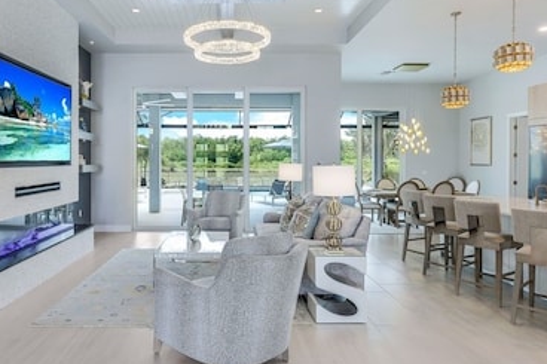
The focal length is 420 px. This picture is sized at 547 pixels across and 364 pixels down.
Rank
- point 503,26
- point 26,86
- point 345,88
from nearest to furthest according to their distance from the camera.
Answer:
1. point 26,86
2. point 503,26
3. point 345,88

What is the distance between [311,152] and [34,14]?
197 inches

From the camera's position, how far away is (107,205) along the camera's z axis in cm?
755

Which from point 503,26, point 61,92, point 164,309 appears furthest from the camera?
point 503,26

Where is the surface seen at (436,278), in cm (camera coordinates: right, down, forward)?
(186, 112, 520)

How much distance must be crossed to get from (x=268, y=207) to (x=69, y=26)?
4.72 meters

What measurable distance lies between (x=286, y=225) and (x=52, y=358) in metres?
3.02

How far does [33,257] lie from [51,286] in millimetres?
378

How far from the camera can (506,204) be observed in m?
4.81

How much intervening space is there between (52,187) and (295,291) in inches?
144

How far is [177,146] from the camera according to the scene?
7856 mm

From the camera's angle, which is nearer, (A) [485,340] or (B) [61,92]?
(A) [485,340]

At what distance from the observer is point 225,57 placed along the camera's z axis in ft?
17.8

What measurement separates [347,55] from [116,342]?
6.51m

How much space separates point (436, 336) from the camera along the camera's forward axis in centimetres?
352

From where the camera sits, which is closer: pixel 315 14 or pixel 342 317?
pixel 342 317

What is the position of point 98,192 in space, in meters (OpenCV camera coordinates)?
(-3.29, 0.19, 7.50)

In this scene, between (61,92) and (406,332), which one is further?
(61,92)

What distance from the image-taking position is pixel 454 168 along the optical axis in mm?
10811

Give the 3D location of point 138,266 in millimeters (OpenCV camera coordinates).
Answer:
(-1711, 1061, 5138)

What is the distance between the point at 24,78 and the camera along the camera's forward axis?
13.3 feet

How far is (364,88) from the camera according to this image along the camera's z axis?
10.7 m

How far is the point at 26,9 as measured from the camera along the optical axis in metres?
4.13
